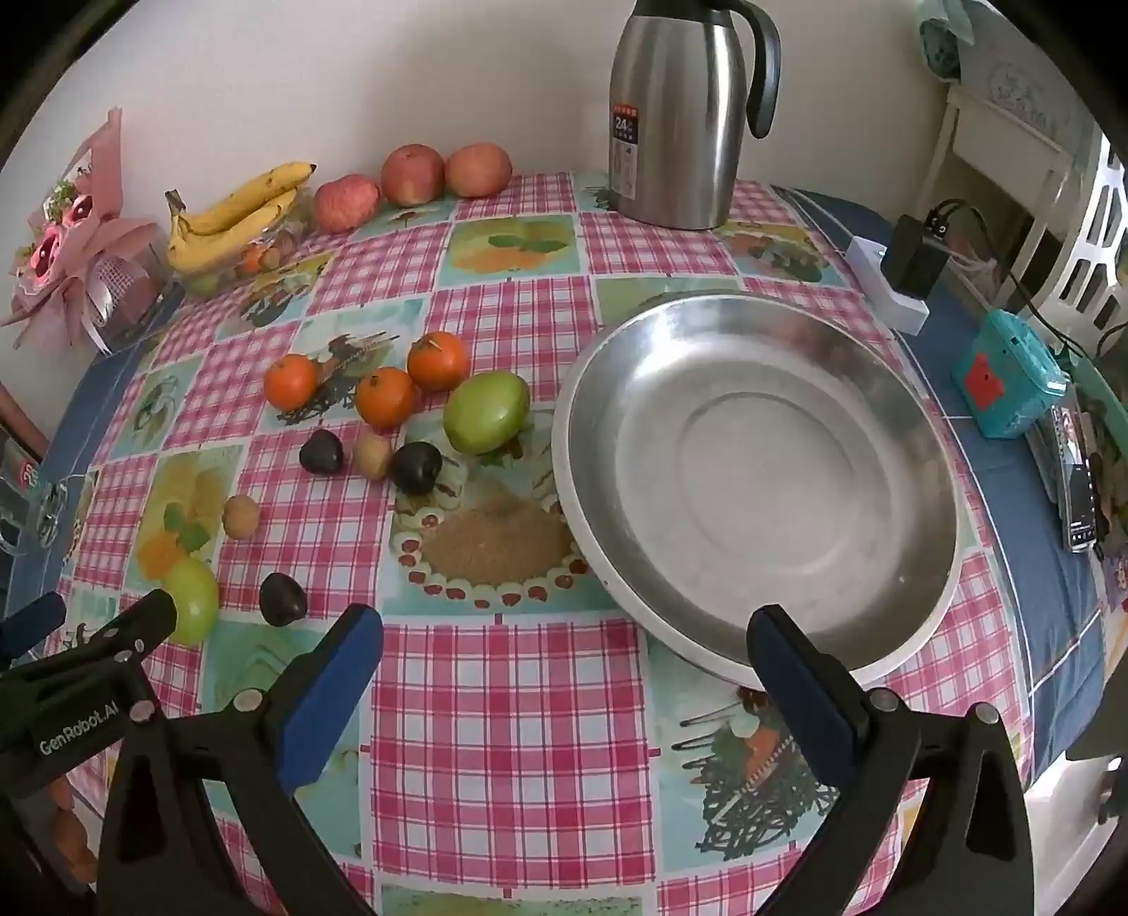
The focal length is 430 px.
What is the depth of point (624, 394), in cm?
23.7
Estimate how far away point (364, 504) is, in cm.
22.0
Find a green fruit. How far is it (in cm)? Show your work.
Location: (487, 409)
Edge pixels: (447, 435), (528, 386)
Span in pixels = √((528 - 447)² + (435 - 386)²) = 95 px
Physical span ≈ 4.9 cm
Distance from the camera = focal length × physical span / span in pixels = 430 × 4.9 / 95 = 22.2 cm
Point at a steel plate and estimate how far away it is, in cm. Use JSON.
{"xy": [742, 456], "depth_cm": 22.4}
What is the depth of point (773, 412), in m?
0.238
